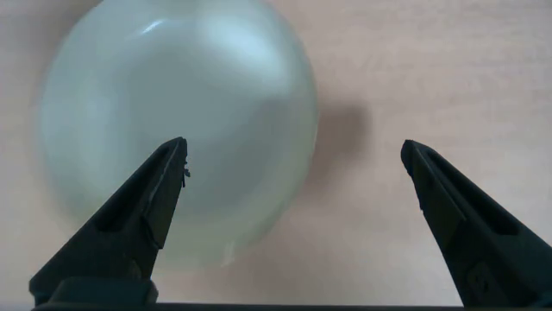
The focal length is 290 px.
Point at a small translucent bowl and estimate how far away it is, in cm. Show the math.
Location: (172, 112)
Opposite edges: (38, 133), (316, 133)
Apparent size = 316 - 38 = 278 px
Real size: about 19.0 cm
Distance from the camera = focal length * real size / apparent size = 290 * 19.0 / 278 = 19.8 cm
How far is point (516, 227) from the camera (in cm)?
7.5
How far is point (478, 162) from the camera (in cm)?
17.3
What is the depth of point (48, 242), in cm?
18.7
